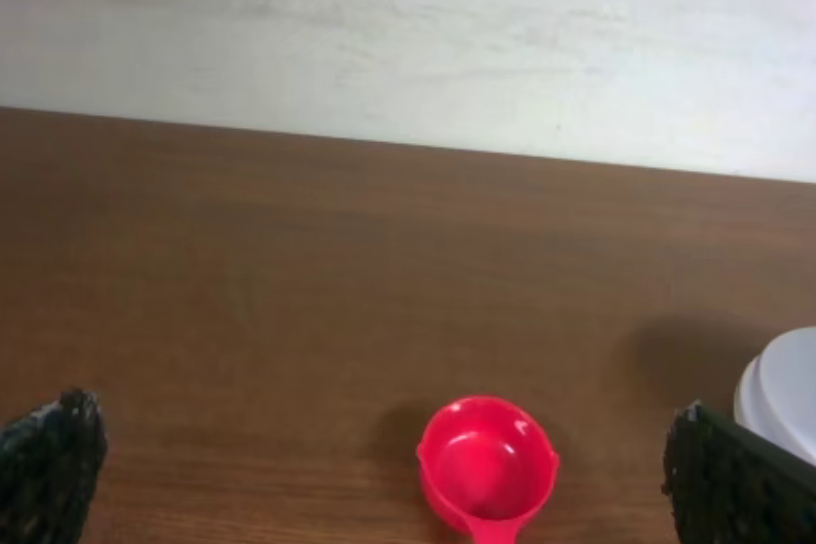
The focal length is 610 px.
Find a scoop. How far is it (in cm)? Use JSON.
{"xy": [489, 455], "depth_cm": 29.1}
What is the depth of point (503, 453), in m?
0.290
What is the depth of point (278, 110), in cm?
62.7
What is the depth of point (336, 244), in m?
0.450
